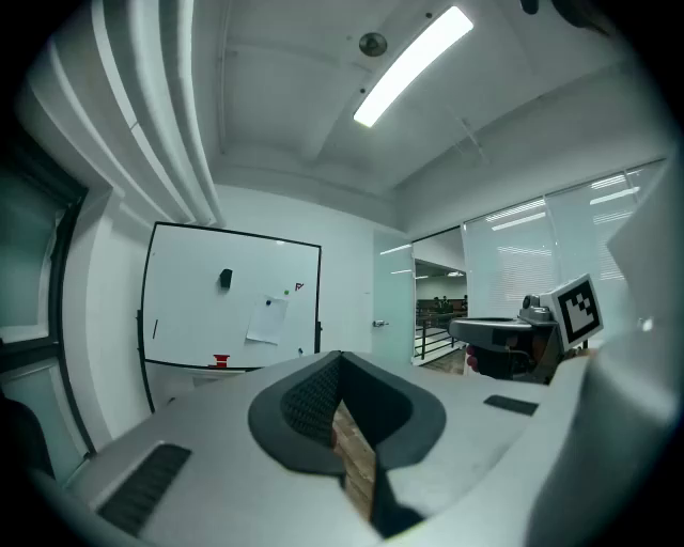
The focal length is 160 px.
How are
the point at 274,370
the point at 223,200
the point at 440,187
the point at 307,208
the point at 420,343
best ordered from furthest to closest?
1. the point at 420,343
2. the point at 440,187
3. the point at 307,208
4. the point at 223,200
5. the point at 274,370

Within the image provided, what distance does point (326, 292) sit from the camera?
6.422 feet

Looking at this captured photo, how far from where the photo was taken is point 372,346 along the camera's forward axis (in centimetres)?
219.1

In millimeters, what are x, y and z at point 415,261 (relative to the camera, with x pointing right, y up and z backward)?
(1362, 239, -2857)

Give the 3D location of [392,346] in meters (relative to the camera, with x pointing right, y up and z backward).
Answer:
(0.801, -1.158, -2.374)

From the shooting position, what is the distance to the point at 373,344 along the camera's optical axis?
86.85 inches

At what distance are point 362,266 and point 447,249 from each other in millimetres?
1527

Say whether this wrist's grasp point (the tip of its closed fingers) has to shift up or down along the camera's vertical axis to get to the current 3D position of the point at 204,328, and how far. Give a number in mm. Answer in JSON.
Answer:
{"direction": "down", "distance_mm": 284}

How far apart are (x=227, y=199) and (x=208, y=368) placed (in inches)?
67.33

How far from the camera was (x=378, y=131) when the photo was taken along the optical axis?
1.825 meters

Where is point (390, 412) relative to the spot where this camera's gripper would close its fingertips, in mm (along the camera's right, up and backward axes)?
(15, -13, 49)

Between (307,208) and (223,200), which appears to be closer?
(223,200)

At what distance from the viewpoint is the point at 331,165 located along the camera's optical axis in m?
2.352

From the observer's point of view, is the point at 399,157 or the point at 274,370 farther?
the point at 399,157

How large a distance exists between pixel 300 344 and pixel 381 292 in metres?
1.571

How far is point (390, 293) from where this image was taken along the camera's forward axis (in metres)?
2.465

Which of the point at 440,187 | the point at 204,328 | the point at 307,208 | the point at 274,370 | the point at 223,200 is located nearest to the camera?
the point at 274,370

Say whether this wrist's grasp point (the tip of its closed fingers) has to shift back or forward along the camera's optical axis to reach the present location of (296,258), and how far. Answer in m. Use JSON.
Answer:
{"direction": "forward", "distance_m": 1.030}

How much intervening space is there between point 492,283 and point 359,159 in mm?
2704

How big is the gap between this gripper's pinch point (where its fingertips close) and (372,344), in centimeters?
233.8

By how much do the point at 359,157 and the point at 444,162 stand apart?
1.486 m

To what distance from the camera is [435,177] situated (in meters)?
2.361

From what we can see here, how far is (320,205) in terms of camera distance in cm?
208.5

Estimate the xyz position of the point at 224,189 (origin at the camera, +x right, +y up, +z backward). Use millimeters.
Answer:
(-1371, 989, -1515)

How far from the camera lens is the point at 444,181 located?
2.230 meters

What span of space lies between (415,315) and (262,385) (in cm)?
301.8
